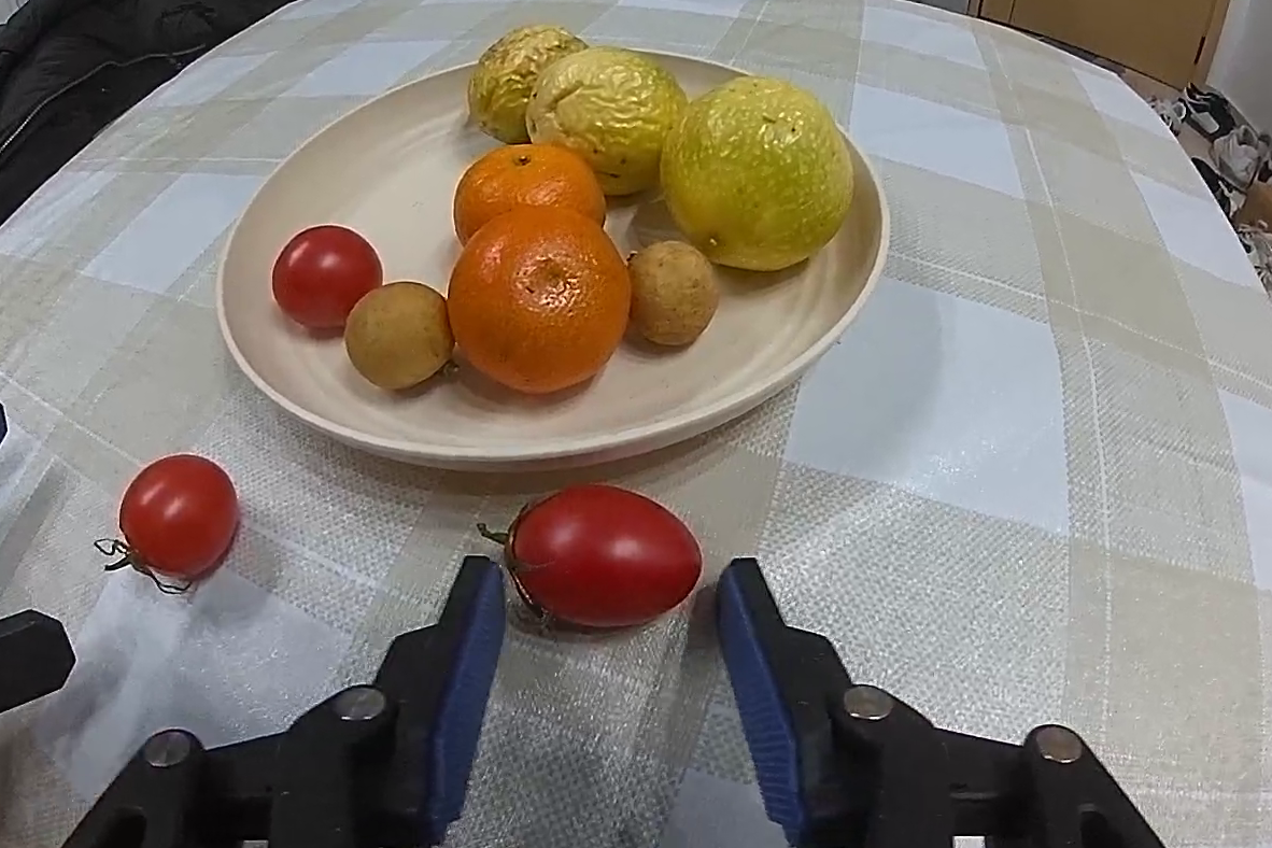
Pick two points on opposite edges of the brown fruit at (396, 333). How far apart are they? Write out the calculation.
Real size ≈ 2.8 cm
Edges: (386, 284), (408, 387)
Size in pixels = √((408 - 386)² + (387 - 284)²) = 105 px
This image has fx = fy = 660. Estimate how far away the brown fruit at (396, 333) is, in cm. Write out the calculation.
Distance = focal length · real size / size in pixels = 660 · 2.8 / 105 = 17.6 cm
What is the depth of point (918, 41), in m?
0.357
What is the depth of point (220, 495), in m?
0.153
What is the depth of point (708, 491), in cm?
17.0
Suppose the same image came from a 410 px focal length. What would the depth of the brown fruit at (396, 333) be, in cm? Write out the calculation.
Distance = focal length · real size / size in pixels = 410 · 2.8 / 105 = 10.9 cm
